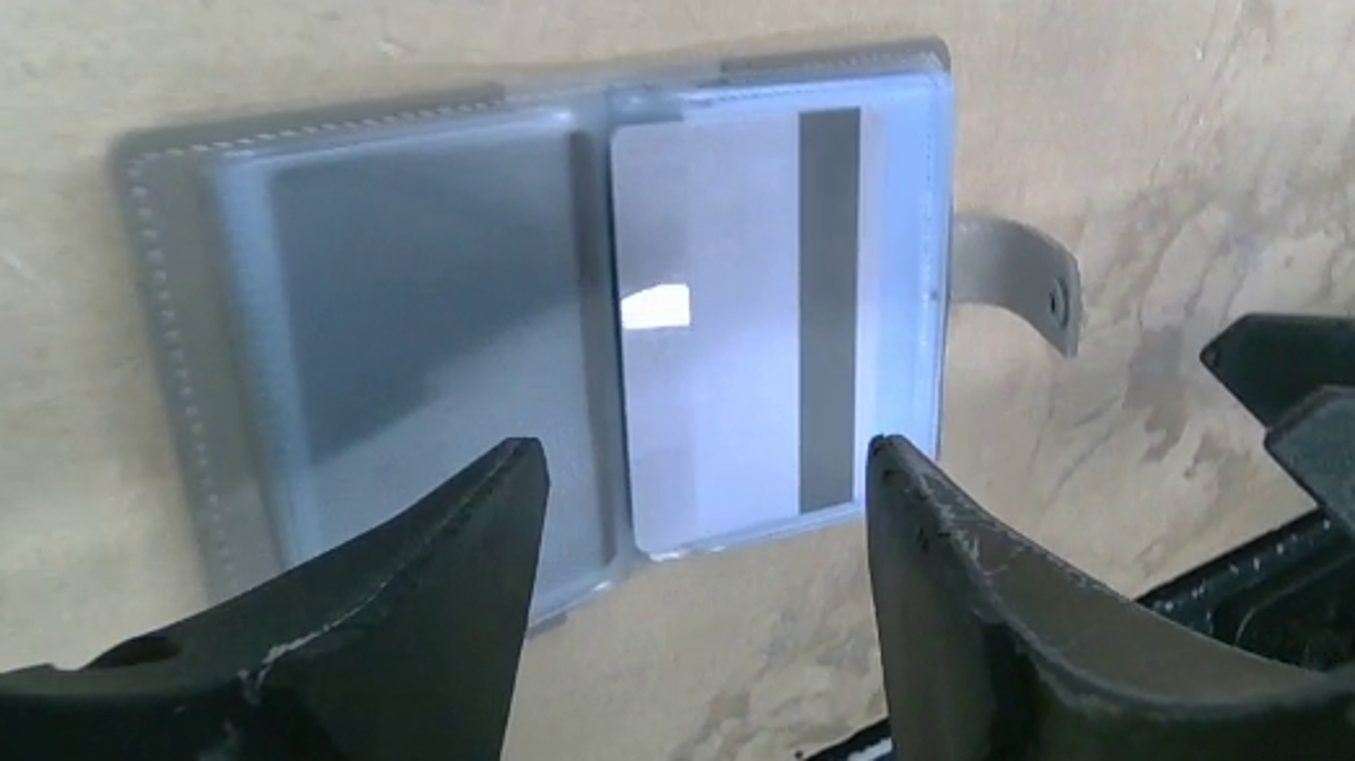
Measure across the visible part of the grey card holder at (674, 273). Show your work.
Real size ≈ 17.3 cm
Opposite edges: (166, 399), (1075, 277)
Size in the image = sqrt((1075 - 166)^2 + (399 - 277)^2) = 917 px
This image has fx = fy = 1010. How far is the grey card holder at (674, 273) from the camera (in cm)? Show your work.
Depth = focal length * real size / size in the image = 1010 * 17.3 / 917 = 19.1 cm
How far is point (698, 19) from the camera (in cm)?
18.7
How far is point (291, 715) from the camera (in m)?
0.060
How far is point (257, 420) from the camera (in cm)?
15.8
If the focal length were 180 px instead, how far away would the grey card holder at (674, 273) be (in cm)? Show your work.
Depth = focal length * real size / size in the image = 180 * 17.3 / 917 = 3.4 cm
